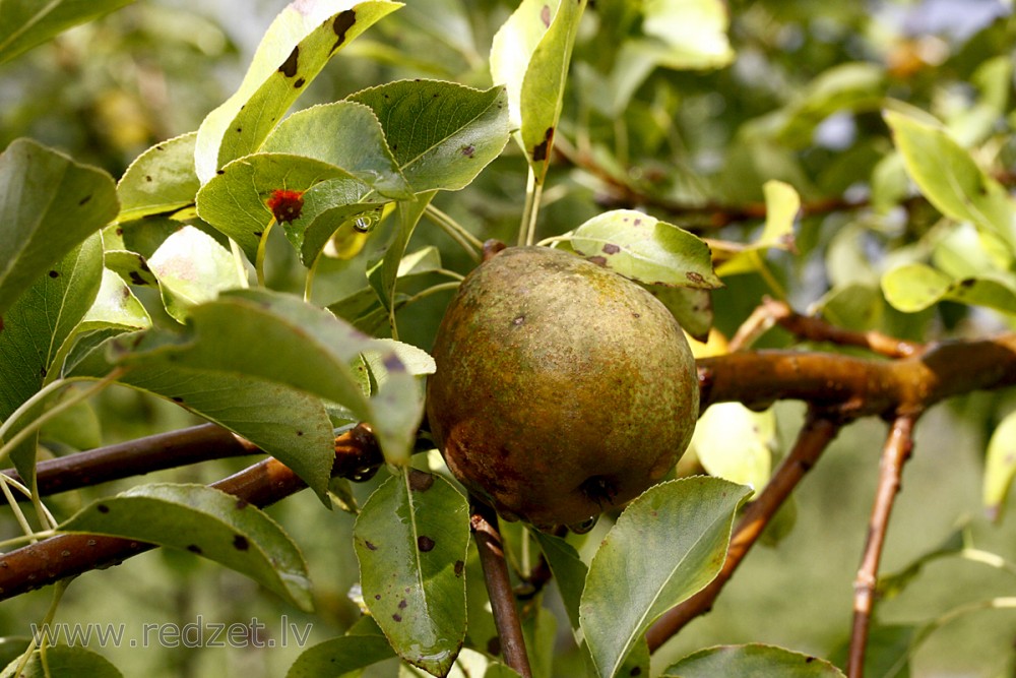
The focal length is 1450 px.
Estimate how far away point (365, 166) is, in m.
0.35
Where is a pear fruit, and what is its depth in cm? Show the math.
Position in the image: (559, 387)
Opposite edges: (486, 261), (626, 501)
Apparent size = √((626 − 486)² + (501 − 261)²) = 278 px
True size ≈ 7.1 cm
Depth = focal length × true size / apparent size = 1450 × 7.1 / 278 = 37.0 cm
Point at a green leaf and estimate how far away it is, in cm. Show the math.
Position in the image: (296, 361)
Opposite edges: (153, 334), (422, 412)
Apparent size = √((422 − 153)² + (412 − 334)²) = 280 px
True size ≈ 5.4 cm
Depth = focal length × true size / apparent size = 1450 × 5.4 / 280 = 28.0 cm
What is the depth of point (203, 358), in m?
0.29
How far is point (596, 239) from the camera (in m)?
0.42
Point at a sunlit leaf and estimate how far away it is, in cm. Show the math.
Position in the image: (203, 532)
Opposite edges: (91, 503), (305, 564)
Apparent size = √((305 − 91)² + (564 − 503)²) = 223 px
True size ≈ 4.9 cm
Depth = focal length × true size / apparent size = 1450 × 4.9 / 223 = 31.9 cm
